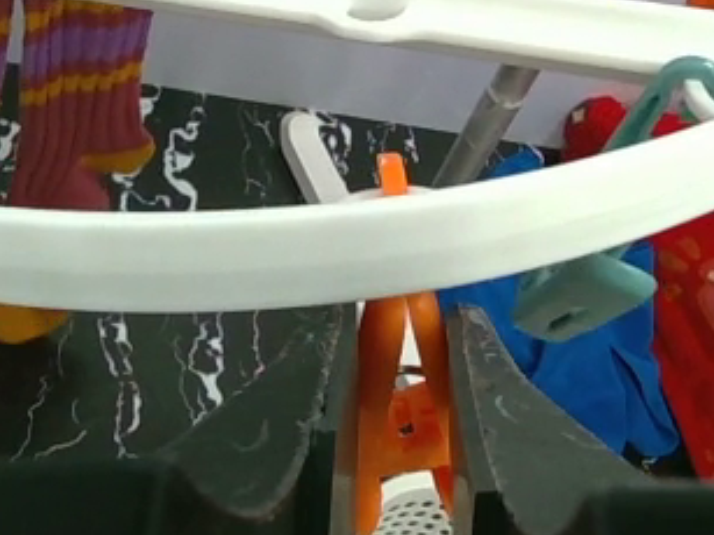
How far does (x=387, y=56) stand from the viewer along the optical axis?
78.3 centimetres

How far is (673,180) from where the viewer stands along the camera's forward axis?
0.127 meters

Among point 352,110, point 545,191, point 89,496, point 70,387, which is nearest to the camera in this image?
point 89,496

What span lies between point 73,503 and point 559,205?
0.096 metres

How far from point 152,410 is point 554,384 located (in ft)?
0.979

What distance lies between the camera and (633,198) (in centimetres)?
12.5

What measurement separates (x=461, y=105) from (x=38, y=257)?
2.469 ft

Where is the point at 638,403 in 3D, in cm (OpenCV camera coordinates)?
(22.9, 11.0, 73.0)

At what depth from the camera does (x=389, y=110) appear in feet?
2.754

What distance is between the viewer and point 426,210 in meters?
0.117

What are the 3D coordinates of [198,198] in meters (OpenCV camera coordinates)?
(-0.124, -0.056, 0.728)

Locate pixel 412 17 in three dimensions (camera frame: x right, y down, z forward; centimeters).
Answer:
(1.1, -4.8, 16.9)

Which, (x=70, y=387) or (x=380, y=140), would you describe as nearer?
(x=70, y=387)

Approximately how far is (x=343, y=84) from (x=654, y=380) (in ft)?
1.218

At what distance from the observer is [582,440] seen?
8.9 cm

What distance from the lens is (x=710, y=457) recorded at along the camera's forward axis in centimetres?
72.5

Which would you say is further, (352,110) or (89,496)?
(352,110)

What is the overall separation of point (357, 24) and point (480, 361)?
84 millimetres

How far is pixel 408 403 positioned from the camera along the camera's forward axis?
0.138 metres

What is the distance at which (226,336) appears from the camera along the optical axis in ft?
2.197

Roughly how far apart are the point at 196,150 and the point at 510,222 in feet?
2.160

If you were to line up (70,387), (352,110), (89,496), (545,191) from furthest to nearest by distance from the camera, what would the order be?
(352,110)
(70,387)
(545,191)
(89,496)

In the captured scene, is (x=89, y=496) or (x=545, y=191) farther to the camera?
(x=545, y=191)
